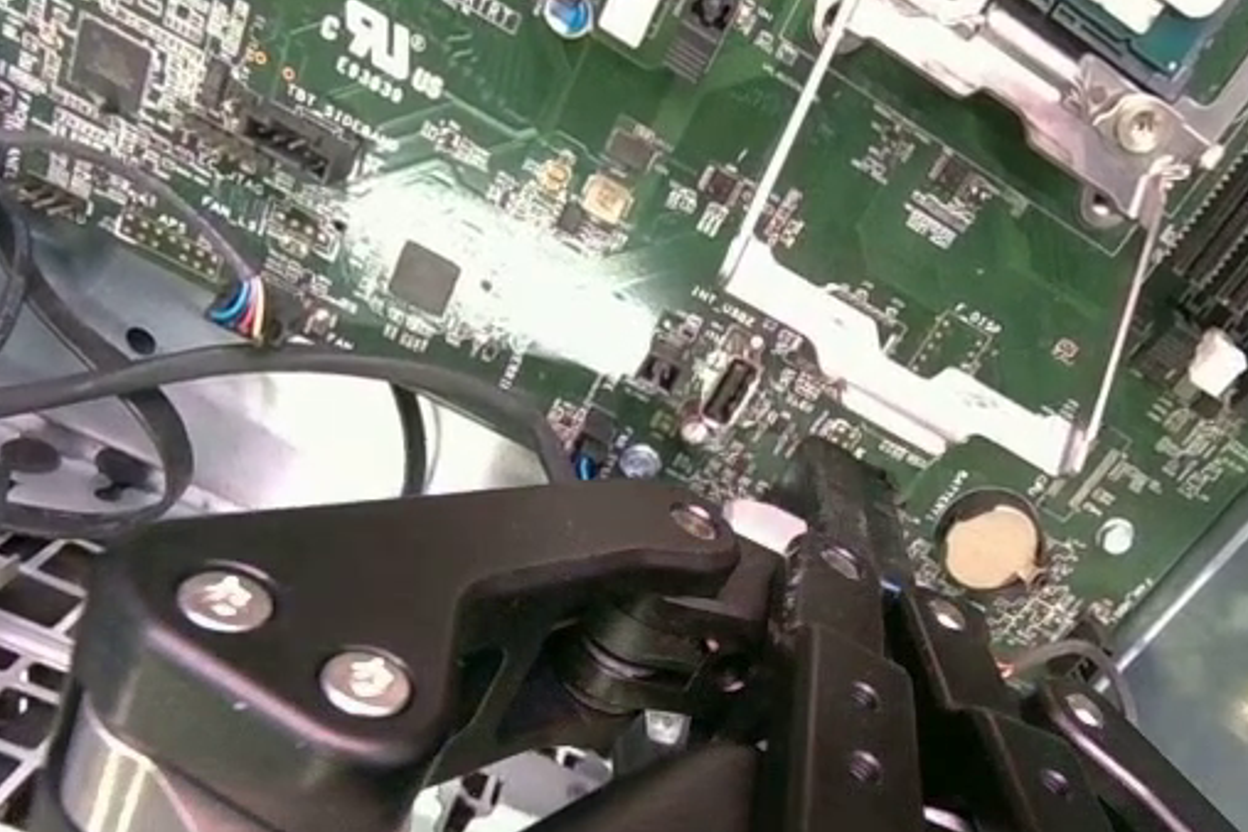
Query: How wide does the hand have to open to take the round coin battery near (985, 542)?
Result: The width of the round coin battery near (985, 542) is 2.1 cm.
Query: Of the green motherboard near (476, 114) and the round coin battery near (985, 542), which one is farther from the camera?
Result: As for the round coin battery near (985, 542) and the green motherboard near (476, 114), the farther away is the round coin battery.
